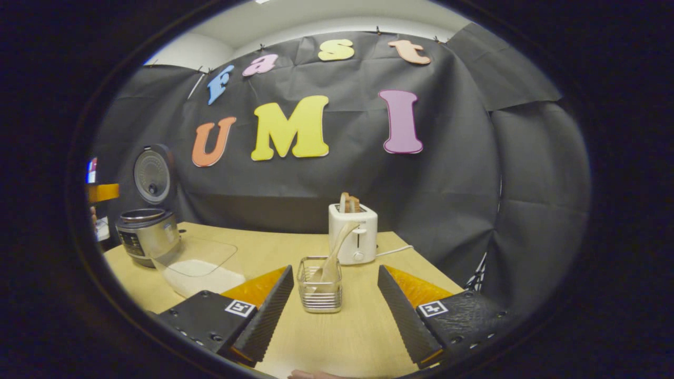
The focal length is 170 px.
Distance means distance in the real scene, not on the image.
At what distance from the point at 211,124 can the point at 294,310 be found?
3.422ft

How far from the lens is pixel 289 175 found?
649mm

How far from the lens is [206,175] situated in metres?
0.701

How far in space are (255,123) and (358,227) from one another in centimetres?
68.4

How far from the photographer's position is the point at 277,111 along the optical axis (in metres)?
0.625

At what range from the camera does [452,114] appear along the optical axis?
1.603 ft

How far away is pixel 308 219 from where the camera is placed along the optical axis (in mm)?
689

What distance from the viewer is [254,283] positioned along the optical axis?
0.107 metres

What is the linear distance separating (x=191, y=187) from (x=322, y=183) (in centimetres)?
76.1

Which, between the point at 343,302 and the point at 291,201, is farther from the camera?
the point at 291,201

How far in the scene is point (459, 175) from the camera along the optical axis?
1.746 ft

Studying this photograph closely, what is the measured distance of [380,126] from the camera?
548 millimetres

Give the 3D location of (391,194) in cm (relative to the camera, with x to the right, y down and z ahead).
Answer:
(22.1, -4.9, 62.8)

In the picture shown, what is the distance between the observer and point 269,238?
2.106 ft

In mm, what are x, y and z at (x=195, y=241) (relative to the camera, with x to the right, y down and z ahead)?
(-564, 166, 524)

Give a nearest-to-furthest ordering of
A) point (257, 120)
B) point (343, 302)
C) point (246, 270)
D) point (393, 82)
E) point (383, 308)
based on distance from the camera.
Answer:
point (383, 308) → point (343, 302) → point (246, 270) → point (393, 82) → point (257, 120)

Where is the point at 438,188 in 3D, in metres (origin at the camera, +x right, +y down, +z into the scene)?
(0.405, -0.077, 0.576)

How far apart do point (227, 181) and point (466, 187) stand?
1.027m

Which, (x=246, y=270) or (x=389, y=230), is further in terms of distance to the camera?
(x=389, y=230)

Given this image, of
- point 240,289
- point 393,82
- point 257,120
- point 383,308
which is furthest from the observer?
point 257,120

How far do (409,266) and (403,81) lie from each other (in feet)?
2.570

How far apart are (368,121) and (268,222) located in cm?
61.7
